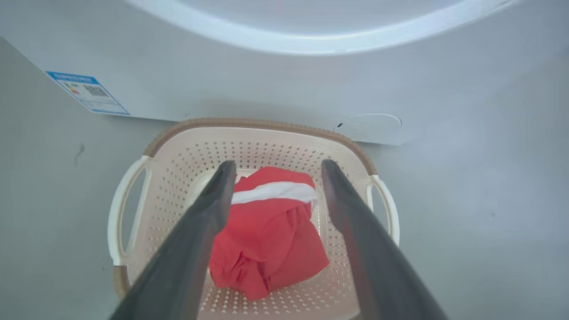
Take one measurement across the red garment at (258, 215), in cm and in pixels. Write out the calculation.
Real span ≈ 16.7 cm
Endpoints: (251, 175), (273, 289)
Apparent span = √((273 - 251)² + (289 - 175)²) = 116 px
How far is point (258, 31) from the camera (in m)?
0.234
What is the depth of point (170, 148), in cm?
29.0
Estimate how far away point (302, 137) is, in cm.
31.4
